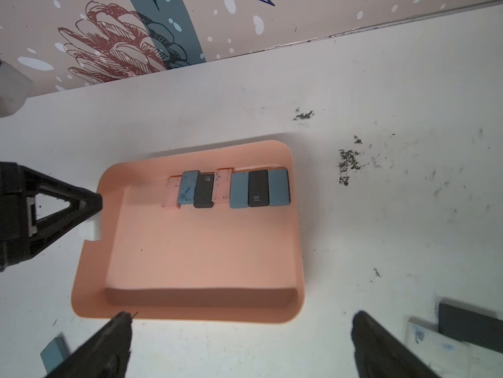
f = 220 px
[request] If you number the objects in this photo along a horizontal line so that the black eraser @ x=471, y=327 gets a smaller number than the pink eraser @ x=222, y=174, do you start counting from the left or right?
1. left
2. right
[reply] 2
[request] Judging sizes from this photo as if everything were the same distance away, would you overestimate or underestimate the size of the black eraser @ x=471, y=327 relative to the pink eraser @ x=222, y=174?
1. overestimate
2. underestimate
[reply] 1
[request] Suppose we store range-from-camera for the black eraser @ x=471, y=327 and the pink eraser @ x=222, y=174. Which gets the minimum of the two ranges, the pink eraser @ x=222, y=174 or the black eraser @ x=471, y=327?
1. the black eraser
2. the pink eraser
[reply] 1
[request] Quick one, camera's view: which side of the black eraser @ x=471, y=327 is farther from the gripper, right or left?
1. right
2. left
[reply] 1
